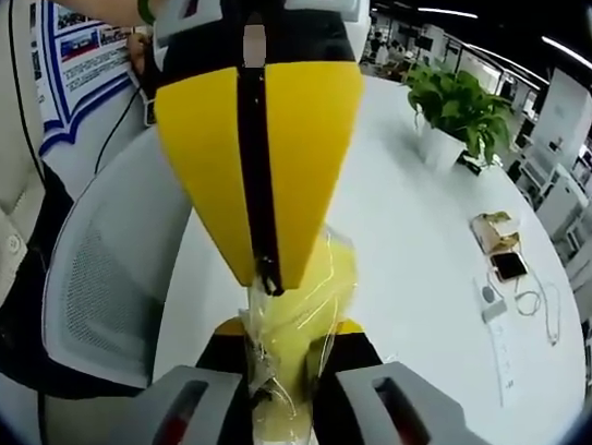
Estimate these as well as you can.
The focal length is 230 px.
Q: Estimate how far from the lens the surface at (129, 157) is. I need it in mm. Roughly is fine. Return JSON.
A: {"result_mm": 307}
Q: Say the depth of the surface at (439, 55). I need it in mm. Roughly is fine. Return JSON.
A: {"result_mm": 3557}
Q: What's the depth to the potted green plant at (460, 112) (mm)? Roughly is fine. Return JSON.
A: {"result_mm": 428}
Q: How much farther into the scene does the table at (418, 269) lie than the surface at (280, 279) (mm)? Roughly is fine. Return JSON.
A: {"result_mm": 296}
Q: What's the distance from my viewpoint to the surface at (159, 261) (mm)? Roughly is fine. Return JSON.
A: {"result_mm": 353}
